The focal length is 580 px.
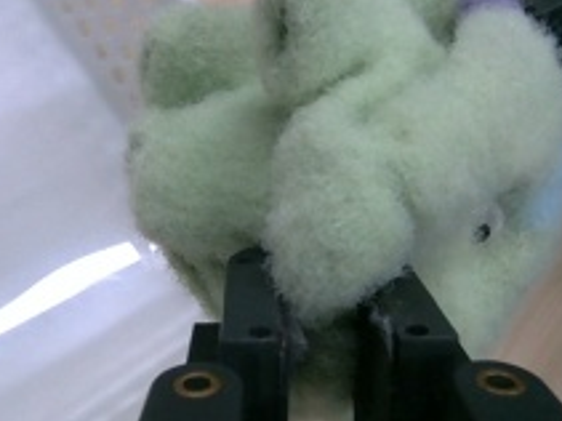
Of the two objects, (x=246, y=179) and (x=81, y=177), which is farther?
(x=81, y=177)

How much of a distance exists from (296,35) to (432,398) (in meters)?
0.056

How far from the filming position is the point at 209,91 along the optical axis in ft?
0.340

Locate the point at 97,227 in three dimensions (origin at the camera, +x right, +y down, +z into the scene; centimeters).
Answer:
(-7.9, 0.8, 24.7)

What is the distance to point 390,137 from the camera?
10.1 cm

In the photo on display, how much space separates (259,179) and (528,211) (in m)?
0.056

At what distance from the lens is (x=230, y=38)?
10.1 centimetres

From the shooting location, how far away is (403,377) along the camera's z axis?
7.2cm

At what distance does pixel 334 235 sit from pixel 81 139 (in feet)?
0.705

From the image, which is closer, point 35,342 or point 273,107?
point 273,107

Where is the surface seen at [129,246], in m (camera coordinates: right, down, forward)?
(-0.066, 0.016, 0.249)

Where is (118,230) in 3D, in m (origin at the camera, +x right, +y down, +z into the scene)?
(-0.071, 0.009, 0.250)

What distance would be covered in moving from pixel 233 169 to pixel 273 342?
34mm

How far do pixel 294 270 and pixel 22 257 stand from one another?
0.179 meters

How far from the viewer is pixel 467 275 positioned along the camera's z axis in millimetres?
100

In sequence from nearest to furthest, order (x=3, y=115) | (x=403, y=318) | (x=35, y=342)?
(x=403, y=318), (x=35, y=342), (x=3, y=115)

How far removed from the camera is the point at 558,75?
114 mm

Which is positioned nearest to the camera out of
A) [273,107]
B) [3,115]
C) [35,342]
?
[273,107]

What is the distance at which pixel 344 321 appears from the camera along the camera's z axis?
0.089 m

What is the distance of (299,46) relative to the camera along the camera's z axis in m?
0.089

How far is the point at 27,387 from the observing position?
0.663 feet

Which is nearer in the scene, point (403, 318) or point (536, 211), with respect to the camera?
point (403, 318)
